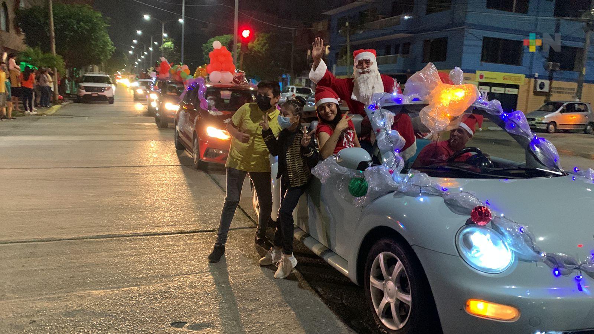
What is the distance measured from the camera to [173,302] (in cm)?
372

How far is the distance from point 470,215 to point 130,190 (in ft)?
19.2

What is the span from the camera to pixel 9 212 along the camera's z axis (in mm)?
5914

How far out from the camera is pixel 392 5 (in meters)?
41.7

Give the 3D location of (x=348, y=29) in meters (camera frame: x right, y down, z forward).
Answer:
(4.75, -12.76, 44.56)

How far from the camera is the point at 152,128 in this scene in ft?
53.8

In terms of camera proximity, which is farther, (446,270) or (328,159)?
(328,159)

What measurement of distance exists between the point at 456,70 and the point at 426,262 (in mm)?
1984

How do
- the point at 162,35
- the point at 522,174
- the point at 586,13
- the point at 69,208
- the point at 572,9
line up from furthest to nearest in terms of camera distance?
the point at 162,35
the point at 572,9
the point at 586,13
the point at 69,208
the point at 522,174

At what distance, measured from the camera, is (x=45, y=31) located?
102 feet

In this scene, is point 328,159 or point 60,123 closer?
point 328,159

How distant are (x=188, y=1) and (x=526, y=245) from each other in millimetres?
69524

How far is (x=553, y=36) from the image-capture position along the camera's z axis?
34781 millimetres

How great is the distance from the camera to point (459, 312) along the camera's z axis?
2.51m

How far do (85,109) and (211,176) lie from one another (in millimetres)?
19254

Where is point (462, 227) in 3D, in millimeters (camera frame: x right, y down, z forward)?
(910, 334, 2637)

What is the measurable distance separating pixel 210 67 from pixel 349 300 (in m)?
9.01

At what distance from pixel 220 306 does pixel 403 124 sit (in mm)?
2038

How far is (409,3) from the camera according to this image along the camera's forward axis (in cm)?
3906

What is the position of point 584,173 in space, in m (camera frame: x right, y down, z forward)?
(2.29, 0.05, 3.82)

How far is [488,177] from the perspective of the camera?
3.32m

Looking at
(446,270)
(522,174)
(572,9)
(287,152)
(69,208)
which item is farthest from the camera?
(572,9)

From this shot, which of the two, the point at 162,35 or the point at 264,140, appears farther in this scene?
the point at 162,35
